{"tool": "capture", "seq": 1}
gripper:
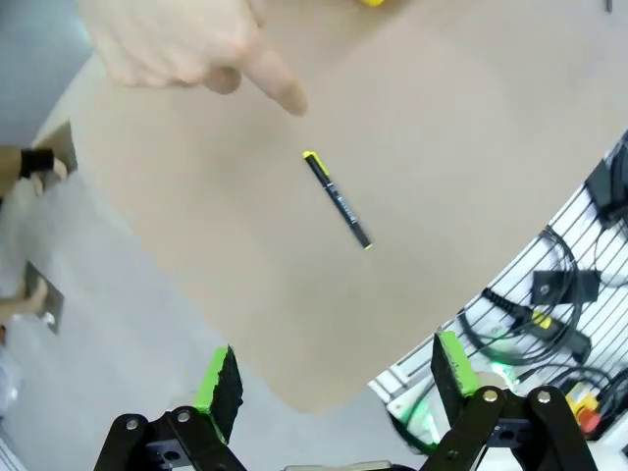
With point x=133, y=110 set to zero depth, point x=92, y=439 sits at 1213 millimeters.
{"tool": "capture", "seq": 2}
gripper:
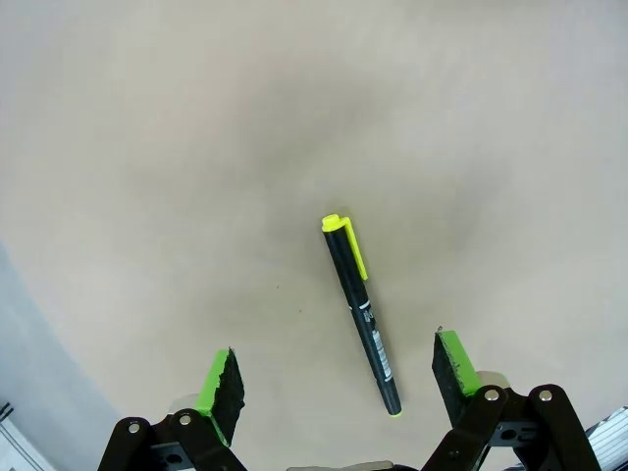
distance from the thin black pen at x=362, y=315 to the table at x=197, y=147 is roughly 120 millimeters
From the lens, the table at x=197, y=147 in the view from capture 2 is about 171 millimeters away.
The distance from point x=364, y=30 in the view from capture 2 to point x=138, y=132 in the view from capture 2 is 128 millimeters.
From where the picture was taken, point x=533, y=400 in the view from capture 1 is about 82 millimeters away.
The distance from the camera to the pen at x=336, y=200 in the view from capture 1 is 407 millimeters.
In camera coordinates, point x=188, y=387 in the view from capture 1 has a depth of 1469 millimeters.
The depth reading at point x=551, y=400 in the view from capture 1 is 80 millimeters.
